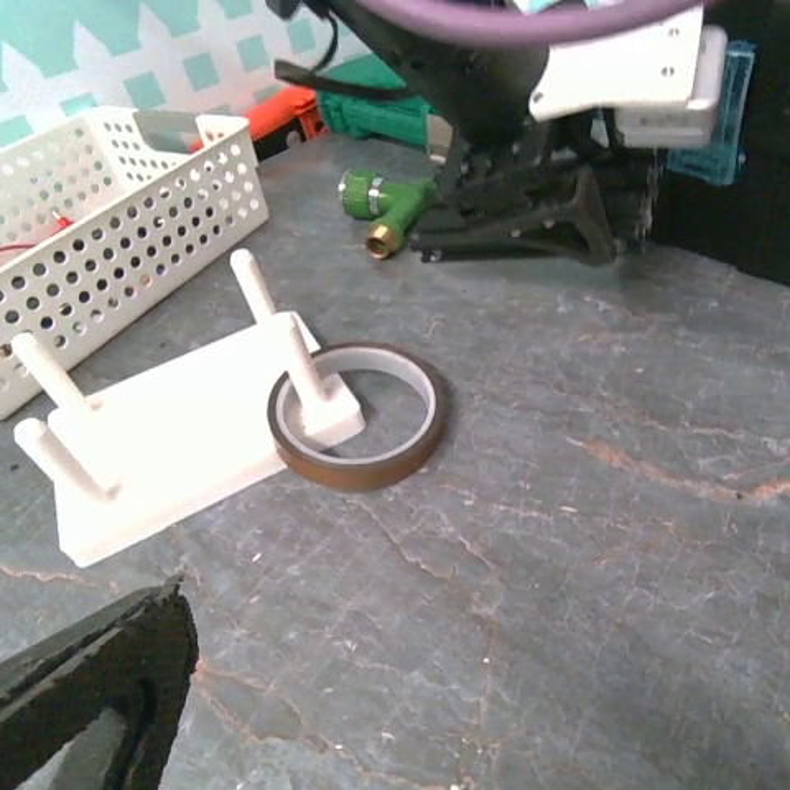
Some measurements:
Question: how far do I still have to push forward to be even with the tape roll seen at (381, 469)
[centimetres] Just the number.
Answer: 19.4

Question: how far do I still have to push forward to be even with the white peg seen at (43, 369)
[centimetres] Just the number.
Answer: 19.9

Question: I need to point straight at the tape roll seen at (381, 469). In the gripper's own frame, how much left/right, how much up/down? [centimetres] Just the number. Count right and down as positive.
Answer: [-4.8, 10.4]

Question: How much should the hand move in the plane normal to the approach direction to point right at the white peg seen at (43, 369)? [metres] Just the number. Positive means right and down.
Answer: [-0.208, 0.054]

